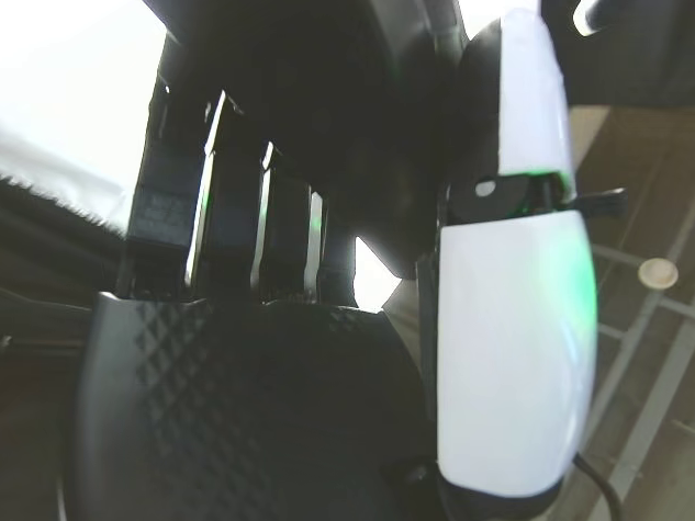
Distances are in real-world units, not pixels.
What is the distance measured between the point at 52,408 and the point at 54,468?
77 millimetres

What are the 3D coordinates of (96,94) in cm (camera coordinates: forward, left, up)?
(33.4, 22.3, 14.7)

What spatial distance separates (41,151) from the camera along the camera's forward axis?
32.7cm

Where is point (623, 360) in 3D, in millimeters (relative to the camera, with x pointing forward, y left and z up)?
(1861, -1486, -535)

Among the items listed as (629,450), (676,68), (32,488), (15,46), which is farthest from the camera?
(629,450)

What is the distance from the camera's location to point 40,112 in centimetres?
31.0

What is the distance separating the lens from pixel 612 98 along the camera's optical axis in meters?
0.982

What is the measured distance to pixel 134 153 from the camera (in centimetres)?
37.7

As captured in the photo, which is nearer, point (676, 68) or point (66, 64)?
point (66, 64)

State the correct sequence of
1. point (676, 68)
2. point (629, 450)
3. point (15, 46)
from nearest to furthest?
point (15, 46) < point (676, 68) < point (629, 450)

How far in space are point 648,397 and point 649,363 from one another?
0.202m

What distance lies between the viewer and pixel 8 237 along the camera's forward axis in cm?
54.6

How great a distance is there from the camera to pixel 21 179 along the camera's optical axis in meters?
0.328

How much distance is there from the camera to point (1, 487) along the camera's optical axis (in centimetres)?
38.9

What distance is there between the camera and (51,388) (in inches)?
18.84

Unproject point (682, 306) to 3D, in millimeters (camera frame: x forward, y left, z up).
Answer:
(1942, -1894, -255)

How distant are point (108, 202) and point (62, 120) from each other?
0.086 metres

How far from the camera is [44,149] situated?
32.8 centimetres

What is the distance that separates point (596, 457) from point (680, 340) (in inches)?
32.48

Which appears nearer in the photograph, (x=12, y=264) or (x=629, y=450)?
(x=12, y=264)

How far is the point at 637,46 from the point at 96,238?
120.5cm

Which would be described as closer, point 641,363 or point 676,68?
point 676,68
